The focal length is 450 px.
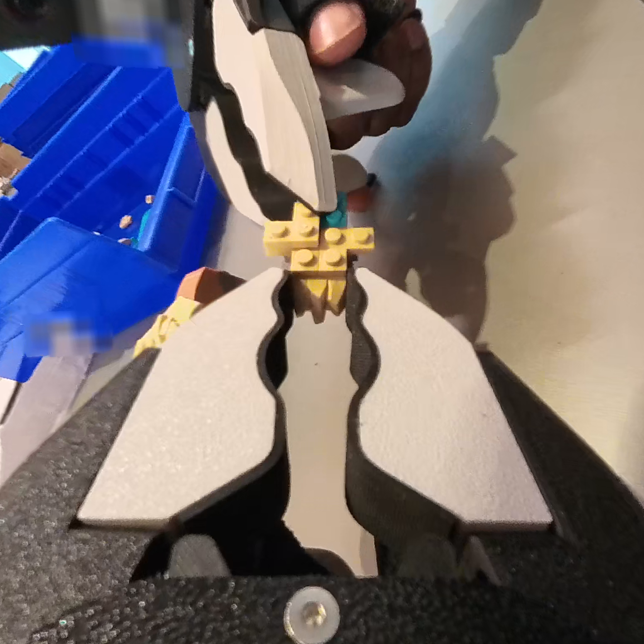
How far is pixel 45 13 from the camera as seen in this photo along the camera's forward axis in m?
0.173

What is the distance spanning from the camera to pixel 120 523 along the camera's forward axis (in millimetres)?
63

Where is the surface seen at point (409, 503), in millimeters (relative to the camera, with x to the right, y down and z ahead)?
(13, 26, 66)

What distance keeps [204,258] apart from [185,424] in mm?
284

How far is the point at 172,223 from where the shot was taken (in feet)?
1.015

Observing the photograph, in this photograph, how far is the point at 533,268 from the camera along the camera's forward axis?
170mm

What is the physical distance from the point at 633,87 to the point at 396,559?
0.660ft

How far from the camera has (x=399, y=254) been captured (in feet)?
0.712

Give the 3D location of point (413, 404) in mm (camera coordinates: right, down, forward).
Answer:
(16, 15, 81)

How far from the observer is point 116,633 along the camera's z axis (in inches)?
1.90

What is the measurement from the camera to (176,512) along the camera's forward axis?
0.209ft

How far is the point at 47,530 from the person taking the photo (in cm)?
6.2

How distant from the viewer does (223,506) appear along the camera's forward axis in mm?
66

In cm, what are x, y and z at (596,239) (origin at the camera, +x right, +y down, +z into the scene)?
(9.7, -3.0, 15.9)
